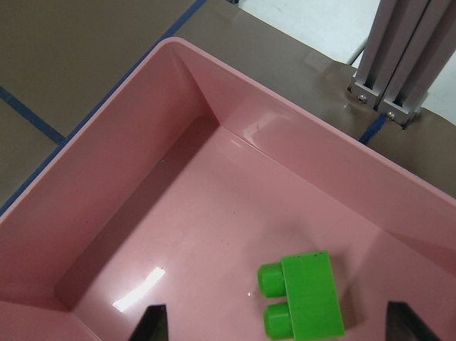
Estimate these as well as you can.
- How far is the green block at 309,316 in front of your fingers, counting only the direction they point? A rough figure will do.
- 10 cm
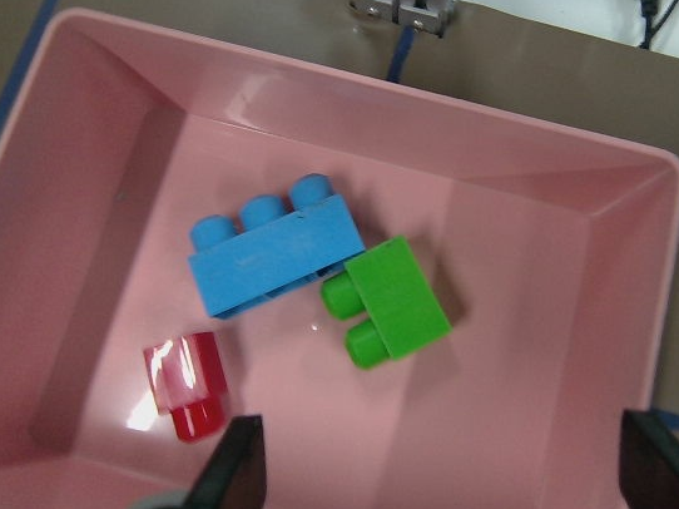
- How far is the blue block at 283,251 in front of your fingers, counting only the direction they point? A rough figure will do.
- 17 cm
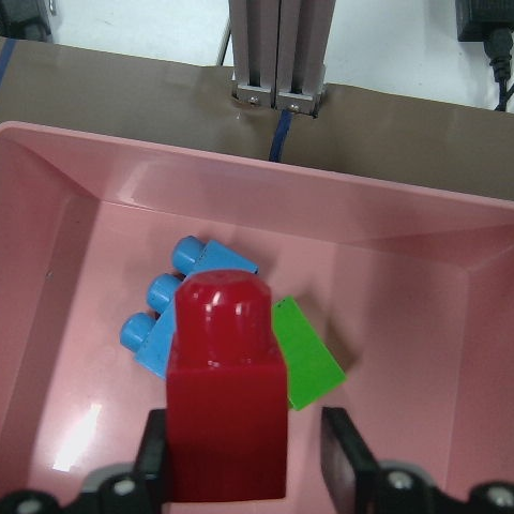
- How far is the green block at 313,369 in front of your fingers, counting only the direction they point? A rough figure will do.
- 15 cm
